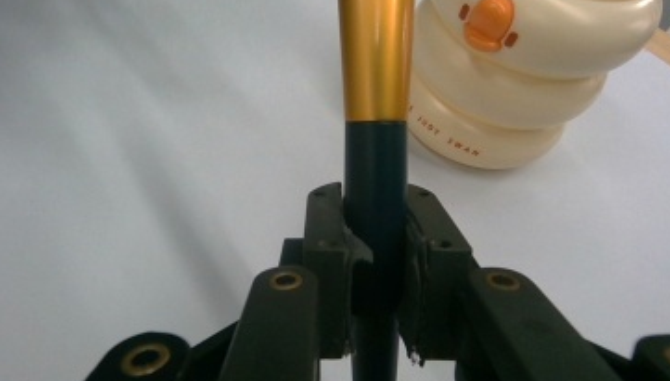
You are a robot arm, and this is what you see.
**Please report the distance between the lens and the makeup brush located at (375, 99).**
Close to 7.0 cm.

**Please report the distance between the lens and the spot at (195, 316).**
Close to 16.3 cm.

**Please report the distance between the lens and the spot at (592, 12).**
Close to 15.1 cm.

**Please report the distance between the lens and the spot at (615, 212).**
Close to 22.9 cm.

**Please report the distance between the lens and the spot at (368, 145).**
Close to 7.2 cm.

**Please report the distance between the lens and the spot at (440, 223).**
Close to 7.7 cm.

